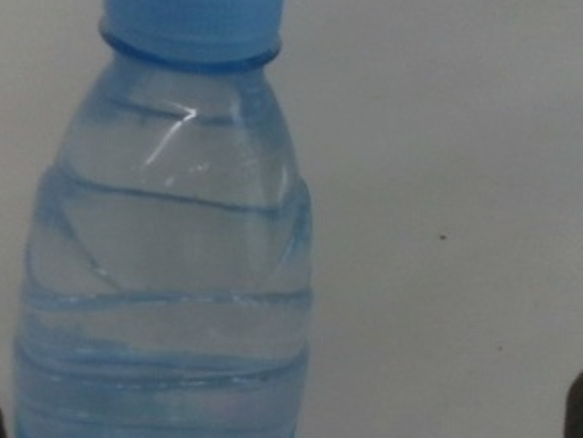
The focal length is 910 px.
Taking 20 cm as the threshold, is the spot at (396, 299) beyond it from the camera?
yes

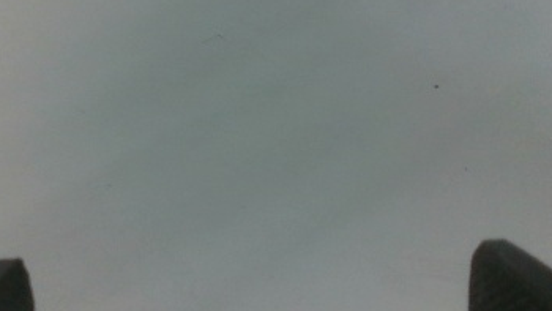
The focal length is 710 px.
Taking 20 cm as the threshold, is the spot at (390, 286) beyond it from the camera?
yes

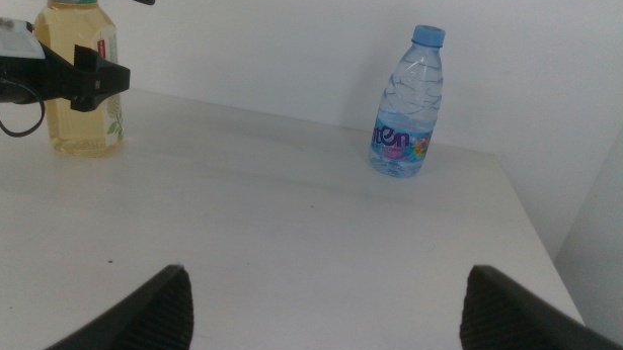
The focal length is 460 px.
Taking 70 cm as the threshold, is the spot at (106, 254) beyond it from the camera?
no

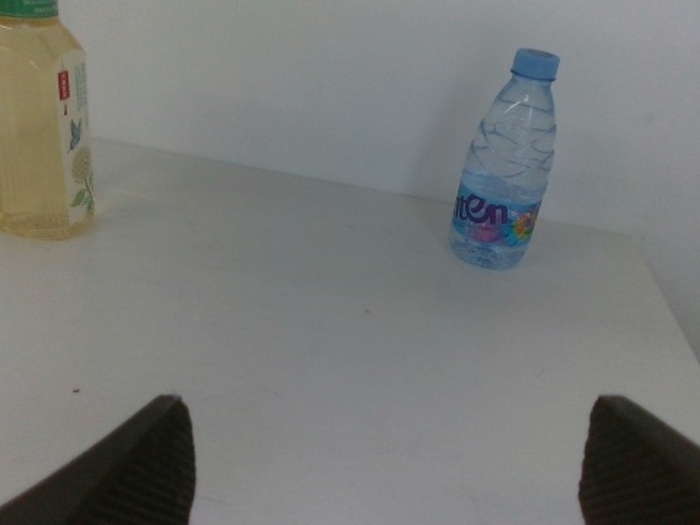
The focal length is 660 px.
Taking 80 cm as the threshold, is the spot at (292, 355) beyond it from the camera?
no

